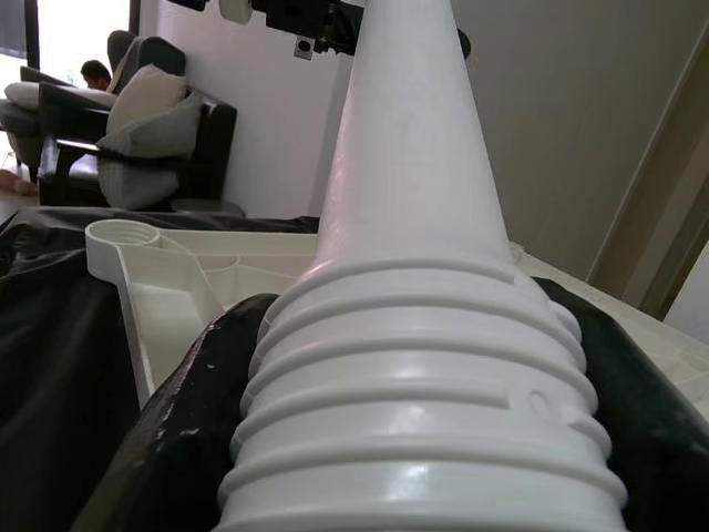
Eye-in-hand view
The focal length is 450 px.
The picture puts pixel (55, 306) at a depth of 26.3cm.
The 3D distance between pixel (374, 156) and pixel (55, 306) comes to 26.5cm.
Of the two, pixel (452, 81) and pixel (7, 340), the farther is pixel (7, 340).
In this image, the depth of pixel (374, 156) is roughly 7.5cm.
